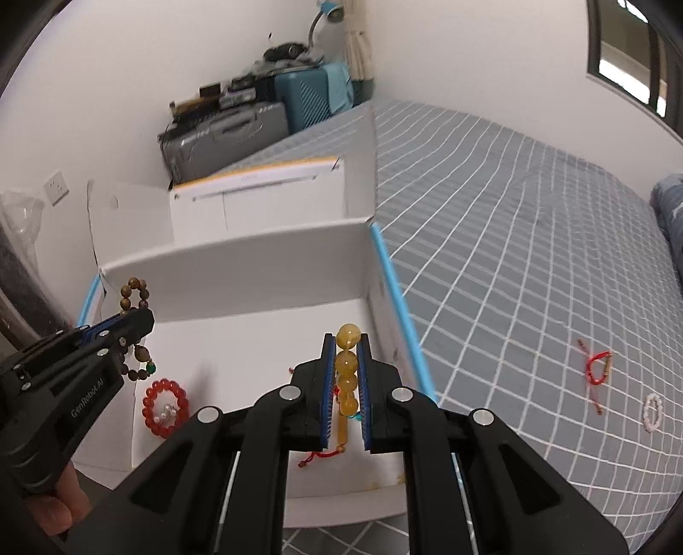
Query: Could you estimate how far the bed at (533, 238) is from the camera?
Result: The camera depth at the bed at (533, 238) is 43.7 cm.
Query: What's the extra depth of the point at (481, 304) beyond the white box at (265, 273)?
Result: The point at (481, 304) is more remote from the camera than the white box at (265, 273) by 5.6 cm.
Query: Tell me the distance between the camera and the point at (336, 134).
Result: Relative to the camera, the point at (336, 134) sits at a depth of 80.9 cm.
Query: I need to know: is the point at (401, 196) over 40 cm from the camera? Write 1 for yes and 0 for no.
Result: 1
Query: What's the z-distance of the point at (452, 205) from the camera?
Result: From the viewpoint of this photo, the point at (452, 205) is 50.8 cm away.
Query: What is the depth value of the point at (164, 124)?
Result: In camera coordinates, the point at (164, 124) has a depth of 66.2 cm.
Query: Which is nearest the camera out of the point at (326, 231) and the point at (306, 71)?
Result: Of the point at (326, 231) and the point at (306, 71), the one in front from the camera's view is the point at (326, 231).
Query: what's the real distance the bed at (533, 238) to the point at (481, 304)
Result: The distance of the bed at (533, 238) from the point at (481, 304) is about 25.2 cm.
